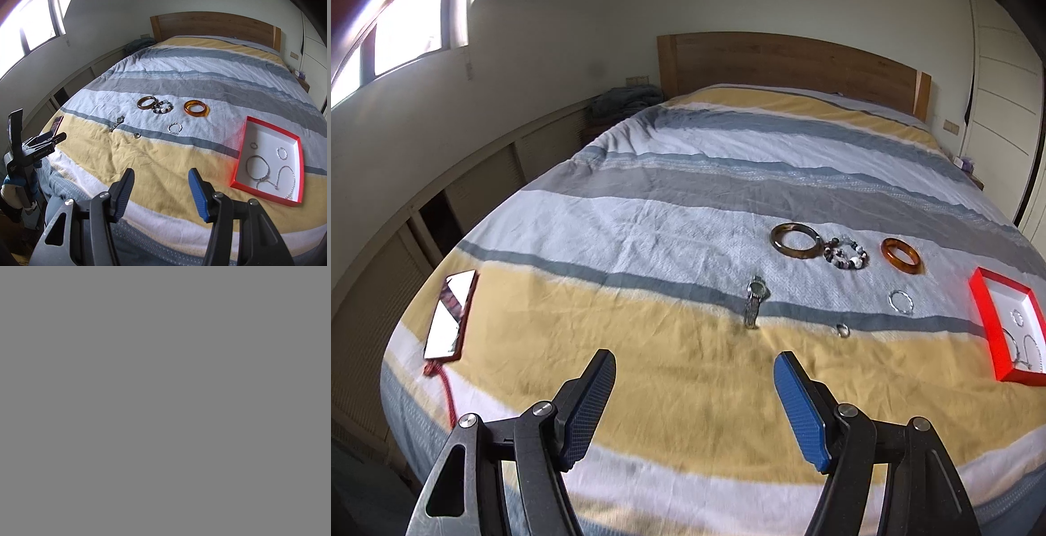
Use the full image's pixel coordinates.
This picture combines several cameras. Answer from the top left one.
Q1. What is the true 3D distance from the spot at x=190, y=93 to the spot at x=106, y=86?
[1] 0.49 meters
[2] 0.77 meters
A1. [1] 0.49 meters

Q2. What is the true 3D distance from the spot at x=113, y=221 to the spot at x=87, y=54?
[1] 2.94 meters
[2] 1.71 meters
A2. [2] 1.71 meters

Q3. What is the true 3D distance from the spot at x=158, y=147 to the spot at x=199, y=166?
[1] 0.12 meters
[2] 0.17 meters
A3. [1] 0.12 meters

